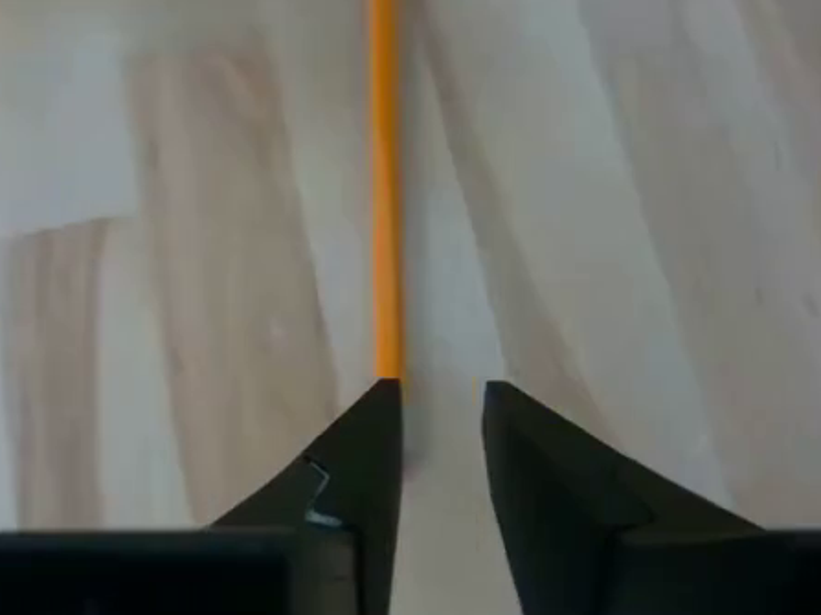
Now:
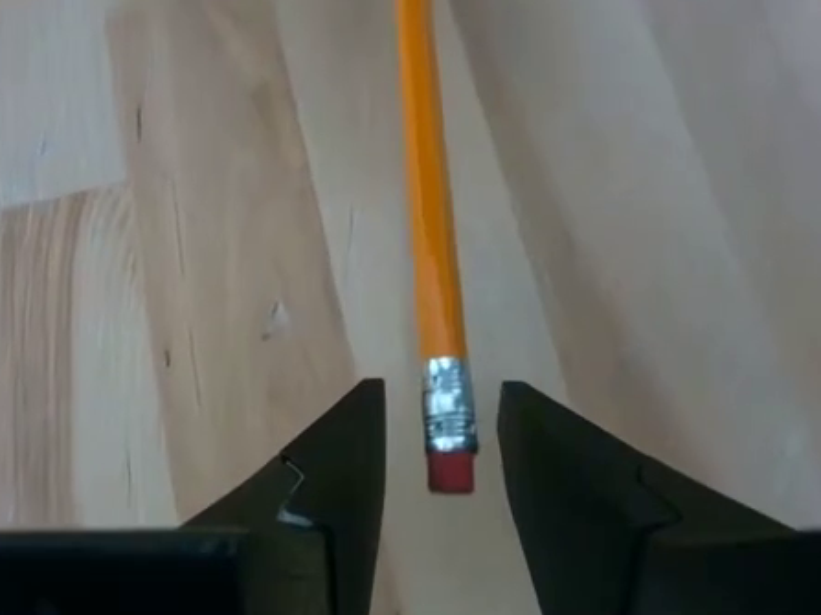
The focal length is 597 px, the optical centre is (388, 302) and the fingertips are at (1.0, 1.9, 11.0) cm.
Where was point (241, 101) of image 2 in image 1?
[243, 139]
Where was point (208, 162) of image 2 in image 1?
[213, 194]
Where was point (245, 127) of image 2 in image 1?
[245, 162]
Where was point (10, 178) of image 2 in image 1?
[41, 204]
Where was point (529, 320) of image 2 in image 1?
[483, 331]
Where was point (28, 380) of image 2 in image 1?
[60, 383]
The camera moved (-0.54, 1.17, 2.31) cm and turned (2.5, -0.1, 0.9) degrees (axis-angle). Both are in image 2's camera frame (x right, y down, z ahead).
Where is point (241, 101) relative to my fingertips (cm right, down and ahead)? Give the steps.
Match in image 1: (243, 139)
Lens distortion: small
Corrected for the turn = (243, 139) rotated by (-2.5, 0.1, -0.9) degrees = (243, 169)
Disparity in y = 169 - 101 = 68 px
Pixels from centre = 169 - 302 = -133 px
Depth = (focal length * move down - pixels from centre * move ahead) / disparity = (597 * 1.17 - (-133) * 2.31) / 68 = (698.49 - (-307.23)) / 68 = 1005.72 / 68 = 14.8 cm
Right of the camera = (x - centre x) * depth / focal length = (241 - 388) * 14.8 / 597 = -3.6 cm
Down from the camera = (y - centre y) * depth / focal length = (101 - 302) * 14.8 / 597 = -5.0 cm
From the fingertips = (right, down, depth) - fingertips = (-3.6, -5.0, 14.8) - (1.0, 1.9, 11.0) = (-4.6, -6.9, 3.8) cm
Between the fingers? no
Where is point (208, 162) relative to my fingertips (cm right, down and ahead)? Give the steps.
Match in image 1: (213, 194)
Lens distortion: small
Corrected for the turn = (213, 194) rotated by (-2.5, 0.1, -0.9) degrees = (214, 223)
Disparity in y = 223 - 162 = 61 px
Pixels from centre = 223 - 302 = -79 px
Depth = (focal length * move down - pixels from centre * move ahead) / disparity = (597 * 1.17 - (-79) * 2.31) / 61 = (698.49 - (-182.49)) / 61 = 880.98 / 61 = 14.4 cm
Right of the camera = (x - centre x) * depth / focal length = (208 - 388) * 14.4 / 597 = -4.3 cm
Down from the camera = (y - centre y) * depth / focal length = (162 - 302) * 14.4 / 597 = -3.4 cm
From the fingertips = (right, down, depth) - fingertips = (-4.3, -3.4, 14.4) - (1.0, 1.9, 11.0) = (-5.3, -5.3, 3.4) cm
Between the fingers? no
